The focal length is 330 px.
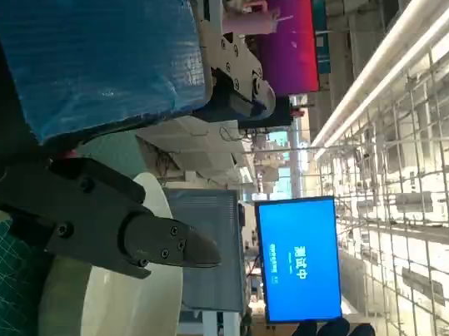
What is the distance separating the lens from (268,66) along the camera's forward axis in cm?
171.2

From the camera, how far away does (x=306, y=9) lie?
1.646m

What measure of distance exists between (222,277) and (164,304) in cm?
75.1

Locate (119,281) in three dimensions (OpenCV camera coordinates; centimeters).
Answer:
(-12.8, 13.9, 39.0)

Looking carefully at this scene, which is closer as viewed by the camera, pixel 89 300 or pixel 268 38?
pixel 89 300

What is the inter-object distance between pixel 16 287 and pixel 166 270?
23.9 centimetres

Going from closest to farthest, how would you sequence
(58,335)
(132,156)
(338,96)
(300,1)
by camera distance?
1. (58,335)
2. (132,156)
3. (300,1)
4. (338,96)

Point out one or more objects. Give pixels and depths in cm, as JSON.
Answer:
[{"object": "plate", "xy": [108, 329], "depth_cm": 35.5}]

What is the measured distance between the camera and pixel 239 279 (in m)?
1.136

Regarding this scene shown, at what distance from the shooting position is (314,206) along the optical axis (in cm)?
144.7

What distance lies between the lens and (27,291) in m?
0.244

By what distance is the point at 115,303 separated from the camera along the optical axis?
0.376 m

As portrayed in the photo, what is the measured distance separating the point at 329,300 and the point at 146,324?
1165mm

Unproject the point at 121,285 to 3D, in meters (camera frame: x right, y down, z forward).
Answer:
(-0.128, 0.145, 0.394)

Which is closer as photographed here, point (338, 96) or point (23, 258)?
point (23, 258)

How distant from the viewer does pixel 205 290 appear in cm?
115.6

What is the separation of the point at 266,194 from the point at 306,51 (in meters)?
3.194

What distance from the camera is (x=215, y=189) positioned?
3.939ft
